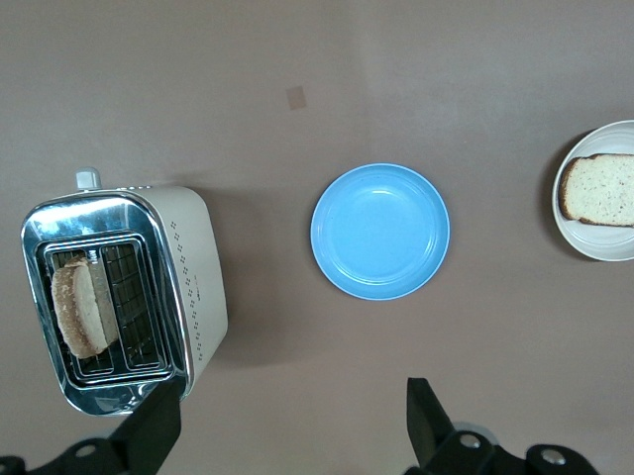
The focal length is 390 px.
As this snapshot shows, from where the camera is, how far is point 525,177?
56.0cm

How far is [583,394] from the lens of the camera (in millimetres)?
617

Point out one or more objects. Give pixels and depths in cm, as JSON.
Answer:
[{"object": "plate", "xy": [595, 242], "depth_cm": 56.4}]

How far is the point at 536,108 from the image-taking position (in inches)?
21.40

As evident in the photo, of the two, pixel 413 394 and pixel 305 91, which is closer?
pixel 413 394

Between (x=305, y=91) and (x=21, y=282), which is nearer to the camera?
(x=305, y=91)

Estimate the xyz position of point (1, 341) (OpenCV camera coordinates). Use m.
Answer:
(-0.506, 0.159, 0.604)

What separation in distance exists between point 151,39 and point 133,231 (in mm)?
309

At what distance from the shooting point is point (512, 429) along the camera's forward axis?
2.064ft

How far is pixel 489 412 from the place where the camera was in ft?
2.046

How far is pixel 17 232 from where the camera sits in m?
0.574

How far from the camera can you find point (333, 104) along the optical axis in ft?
1.783

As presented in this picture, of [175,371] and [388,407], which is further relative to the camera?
[388,407]

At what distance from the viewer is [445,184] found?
56.2 cm

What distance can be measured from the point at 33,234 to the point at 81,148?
0.214 metres

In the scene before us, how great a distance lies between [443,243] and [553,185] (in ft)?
0.608

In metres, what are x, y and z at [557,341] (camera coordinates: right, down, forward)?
(0.375, 0.159, 0.602)

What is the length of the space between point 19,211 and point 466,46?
2.274 feet
